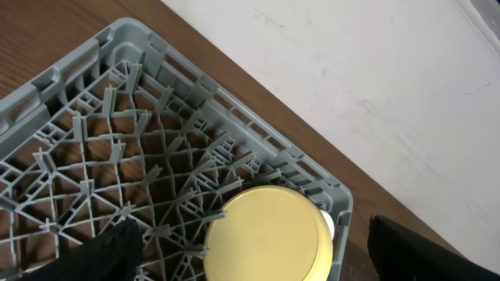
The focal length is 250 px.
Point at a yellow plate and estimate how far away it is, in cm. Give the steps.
Location: (268, 243)
Endpoints: (207, 233), (329, 233)
Apparent size = 329 - 207 = 122 px
Physical size ≈ 17.0 cm
Depth = focal length * physical size / apparent size = 250 * 17.0 / 122 = 34.8 cm
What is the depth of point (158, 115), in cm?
42.5
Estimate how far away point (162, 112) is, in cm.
43.7
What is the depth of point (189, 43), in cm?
52.9
